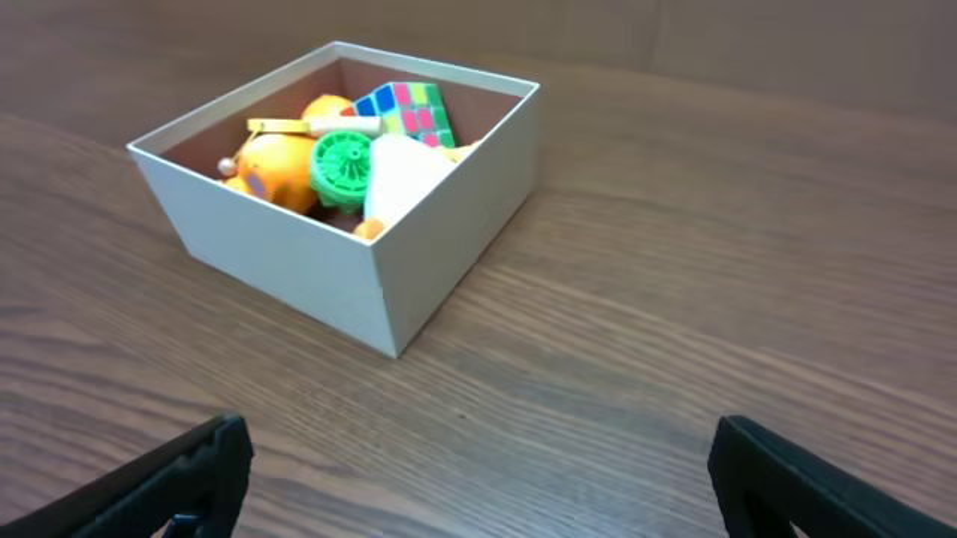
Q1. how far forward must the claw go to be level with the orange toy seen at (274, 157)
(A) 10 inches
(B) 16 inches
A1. A

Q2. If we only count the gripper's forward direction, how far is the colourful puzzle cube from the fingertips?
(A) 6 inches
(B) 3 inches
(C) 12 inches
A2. C

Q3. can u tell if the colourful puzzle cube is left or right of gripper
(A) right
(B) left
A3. B

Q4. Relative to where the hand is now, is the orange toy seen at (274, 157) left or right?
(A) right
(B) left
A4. B

